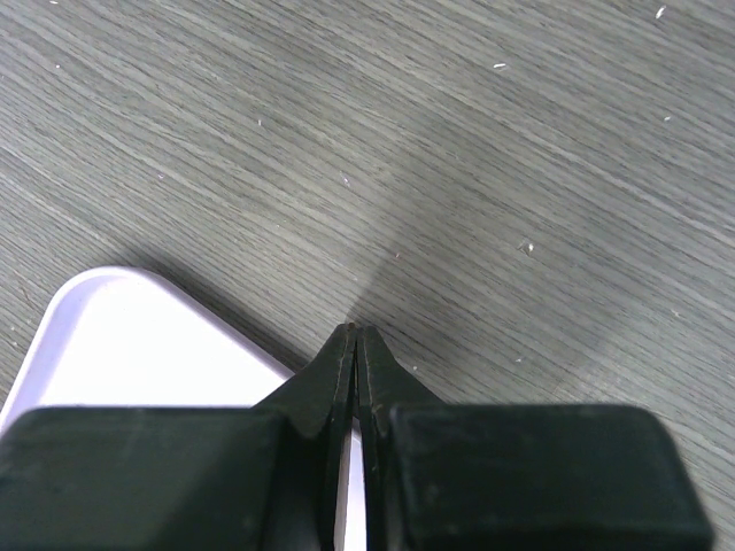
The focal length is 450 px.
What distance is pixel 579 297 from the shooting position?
0.134m

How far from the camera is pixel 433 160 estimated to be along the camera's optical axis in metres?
0.139

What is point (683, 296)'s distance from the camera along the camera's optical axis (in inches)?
5.03

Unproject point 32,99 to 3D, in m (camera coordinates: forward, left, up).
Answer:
(0.170, 0.125, 0.069)

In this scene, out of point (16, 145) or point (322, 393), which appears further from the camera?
point (16, 145)

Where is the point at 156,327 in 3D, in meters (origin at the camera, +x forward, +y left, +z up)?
(0.165, 0.075, -0.017)

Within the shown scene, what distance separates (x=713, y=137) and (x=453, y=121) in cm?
7.0

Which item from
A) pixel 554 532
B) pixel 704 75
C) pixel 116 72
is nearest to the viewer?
pixel 554 532

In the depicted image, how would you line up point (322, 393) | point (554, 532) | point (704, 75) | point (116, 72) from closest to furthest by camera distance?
point (554, 532)
point (322, 393)
point (704, 75)
point (116, 72)

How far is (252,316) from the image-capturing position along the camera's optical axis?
0.526ft

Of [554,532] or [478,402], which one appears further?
[478,402]

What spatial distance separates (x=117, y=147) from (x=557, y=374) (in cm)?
17.1

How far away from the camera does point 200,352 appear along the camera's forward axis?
6.41 inches

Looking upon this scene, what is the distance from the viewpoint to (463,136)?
13.6 cm

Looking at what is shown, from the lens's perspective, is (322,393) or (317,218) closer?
(322,393)

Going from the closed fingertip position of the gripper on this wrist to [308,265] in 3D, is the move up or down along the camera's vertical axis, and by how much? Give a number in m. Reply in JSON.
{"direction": "up", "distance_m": 0.023}

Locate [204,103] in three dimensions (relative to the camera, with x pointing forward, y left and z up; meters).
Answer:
(0.154, 0.054, 0.061)

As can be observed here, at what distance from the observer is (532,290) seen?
0.137 meters

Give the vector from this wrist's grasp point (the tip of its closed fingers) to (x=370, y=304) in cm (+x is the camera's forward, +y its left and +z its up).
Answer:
(0.0, -0.5, 1.0)

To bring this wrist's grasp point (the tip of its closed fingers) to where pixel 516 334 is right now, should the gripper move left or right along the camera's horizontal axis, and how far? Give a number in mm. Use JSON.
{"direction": "right", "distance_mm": 50}

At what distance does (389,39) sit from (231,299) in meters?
0.100

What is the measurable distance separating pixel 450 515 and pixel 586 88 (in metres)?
0.133

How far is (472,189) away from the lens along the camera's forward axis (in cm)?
13.8

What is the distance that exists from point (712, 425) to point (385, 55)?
0.482ft

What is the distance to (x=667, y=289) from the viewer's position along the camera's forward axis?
0.422 ft

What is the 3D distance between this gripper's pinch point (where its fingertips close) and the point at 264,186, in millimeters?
59

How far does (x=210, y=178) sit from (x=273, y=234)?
0.030 meters
